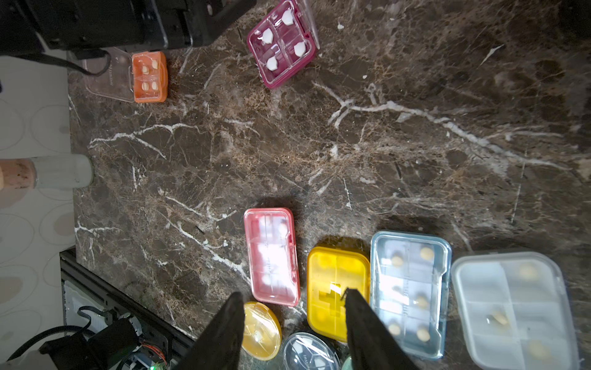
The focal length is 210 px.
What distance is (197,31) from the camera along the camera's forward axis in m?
0.15

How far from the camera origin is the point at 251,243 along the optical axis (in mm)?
265

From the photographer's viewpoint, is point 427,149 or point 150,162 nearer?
point 427,149

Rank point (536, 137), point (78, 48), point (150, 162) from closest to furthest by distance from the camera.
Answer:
point (78, 48) < point (536, 137) < point (150, 162)

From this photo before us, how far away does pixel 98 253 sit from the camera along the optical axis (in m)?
0.46

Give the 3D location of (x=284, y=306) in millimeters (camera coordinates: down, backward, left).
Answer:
(157, -284, 14)

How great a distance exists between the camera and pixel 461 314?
0.19 metres

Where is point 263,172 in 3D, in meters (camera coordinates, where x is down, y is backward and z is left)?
(-0.014, -0.273, 0.041)

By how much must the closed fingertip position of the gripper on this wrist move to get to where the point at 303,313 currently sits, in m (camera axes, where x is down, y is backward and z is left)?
(0.109, -0.177, -0.012)

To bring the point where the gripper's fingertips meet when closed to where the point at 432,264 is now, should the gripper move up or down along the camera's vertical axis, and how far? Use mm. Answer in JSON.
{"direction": "down", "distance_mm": 19}

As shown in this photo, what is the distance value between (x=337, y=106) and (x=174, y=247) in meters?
0.34

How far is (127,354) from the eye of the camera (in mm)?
388

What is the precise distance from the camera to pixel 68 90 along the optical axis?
17.07 inches

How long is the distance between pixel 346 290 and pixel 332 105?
189 millimetres

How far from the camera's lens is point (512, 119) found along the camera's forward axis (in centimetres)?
17.4

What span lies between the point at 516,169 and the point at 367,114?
134mm

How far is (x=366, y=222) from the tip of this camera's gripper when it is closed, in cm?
15.6

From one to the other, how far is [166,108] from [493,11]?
404mm

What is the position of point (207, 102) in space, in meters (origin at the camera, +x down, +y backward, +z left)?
(-0.108, -0.296, 0.125)

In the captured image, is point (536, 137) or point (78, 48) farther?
point (536, 137)

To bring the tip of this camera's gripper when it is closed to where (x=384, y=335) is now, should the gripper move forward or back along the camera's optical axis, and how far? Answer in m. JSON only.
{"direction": "back", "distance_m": 0.028}

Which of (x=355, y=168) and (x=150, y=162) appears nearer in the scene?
(x=355, y=168)

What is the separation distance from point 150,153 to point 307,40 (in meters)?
0.31

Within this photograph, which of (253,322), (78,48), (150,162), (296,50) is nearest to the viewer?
(78,48)

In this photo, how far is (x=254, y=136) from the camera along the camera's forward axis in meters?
0.27

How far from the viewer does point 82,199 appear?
18.12 inches

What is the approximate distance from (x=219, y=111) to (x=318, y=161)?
15.7cm
